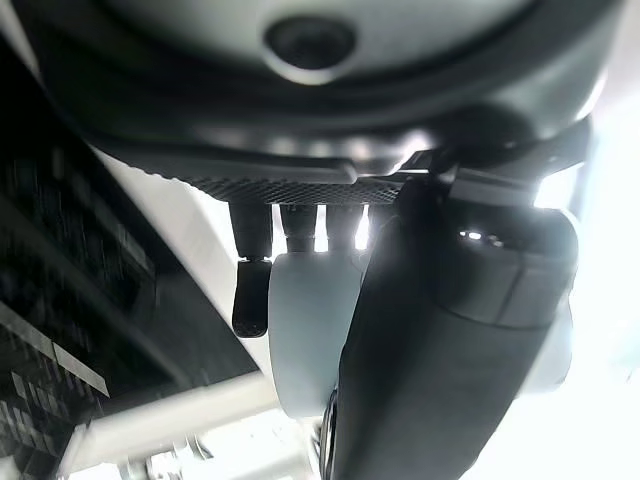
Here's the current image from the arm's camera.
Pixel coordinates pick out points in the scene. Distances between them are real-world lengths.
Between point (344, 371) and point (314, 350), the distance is 3 centimetres.
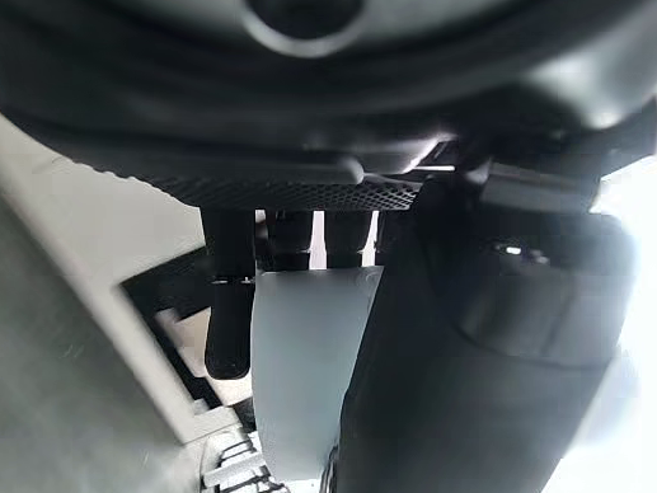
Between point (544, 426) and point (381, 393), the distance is 3 centimetres.
